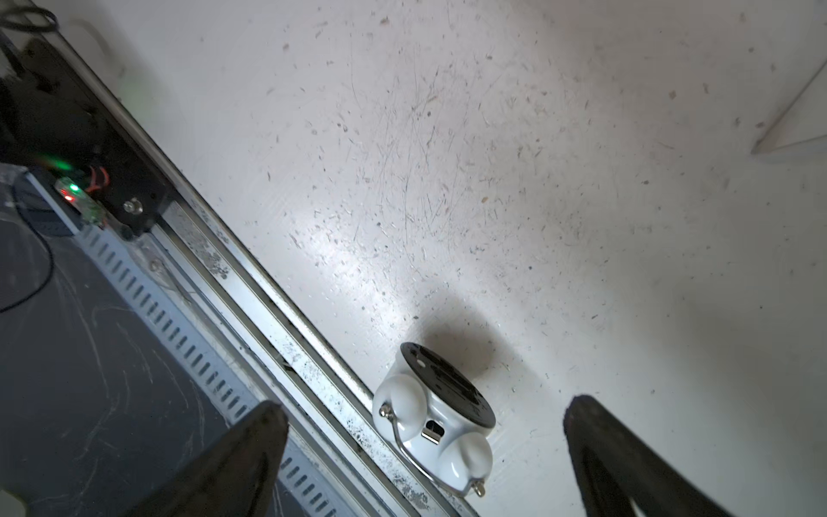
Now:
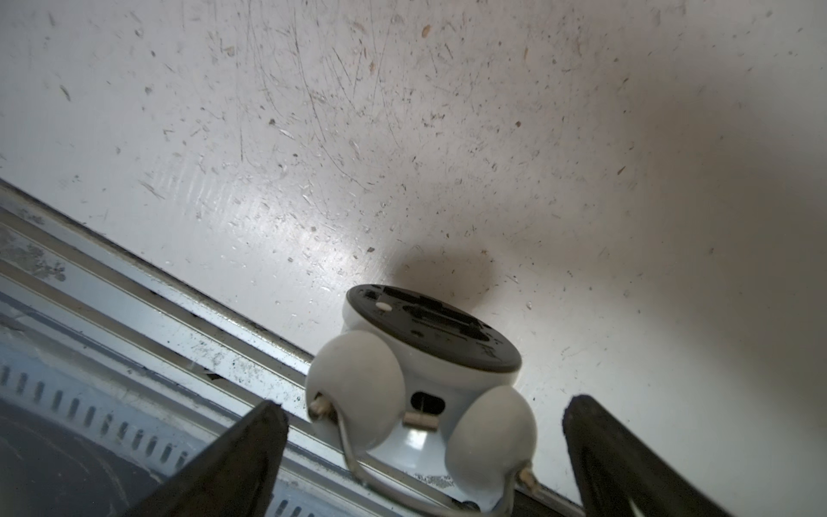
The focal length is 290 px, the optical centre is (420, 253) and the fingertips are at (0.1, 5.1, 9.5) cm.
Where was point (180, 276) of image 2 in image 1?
[292, 297]
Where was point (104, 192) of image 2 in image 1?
[267, 234]
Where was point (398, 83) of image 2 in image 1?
[460, 223]
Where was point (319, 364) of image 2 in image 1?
[387, 387]
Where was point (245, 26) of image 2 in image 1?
[380, 169]
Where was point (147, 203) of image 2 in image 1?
[289, 248]
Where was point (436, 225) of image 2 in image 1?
[463, 314]
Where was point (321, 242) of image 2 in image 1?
[385, 303]
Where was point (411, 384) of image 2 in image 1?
[429, 415]
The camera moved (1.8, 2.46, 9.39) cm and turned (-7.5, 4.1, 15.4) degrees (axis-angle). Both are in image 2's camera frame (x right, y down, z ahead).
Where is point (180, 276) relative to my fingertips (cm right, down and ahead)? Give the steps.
Match in image 1: (292, 297)
Lens distortion: small
Without the rotation = (292, 297) rotated by (7.5, -4.1, -15.4) degrees = (281, 295)
Shift in x = 281 - 180 = 101 px
Pixels from centre = 281 - 420 = -139 px
Depth = (focal length * move right - pixels from centre * move ahead) / shift = (290 * 1.8 - (-139) * 9.39) / 101 = (522 - (-1305.21)) / 101 = 1827.21 / 101 = 18.1 cm
Right of the camera = (x - centre x) * depth / focal length = (180 - 420) * 18.1 / 290 = -15.0 cm
Down from the camera = (y - centre y) * depth / focal length = (276 - 253) * 18.1 / 290 = 1.4 cm
Offset = (right, down, depth) - fingertips = (-15.0, 1.4, 18.1) - (0.1, 5.1, 9.5) = (-15.1, -3.7, 8.6) cm
Between the fingers? no
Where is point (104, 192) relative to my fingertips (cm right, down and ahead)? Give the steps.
Match in image 1: (267, 234)
Lens distortion: small
Without the rotation = (267, 234) rotated by (7.5, -4.1, -15.4) degrees = (233, 241)
Shift in x = 233 - 104 = 129 px
Pixels from centre = 233 - 420 = -187 px
Depth = (focal length * move right - pixels from centre * move ahead) / shift = (290 * 1.8 - (-187) * 9.39) / 129 = (522 - (-1755.93)) / 129 = 2277.93 / 129 = 17.7 cm
Right of the camera ≈ -19.4 cm
Down from the camera ≈ -3.5 cm
Offset = (right, down, depth) - fingertips = (-19.4, -3.5, 17.7) - (0.1, 5.1, 9.5) = (-19.5, -8.6, 8.2) cm
Between the fingers? no
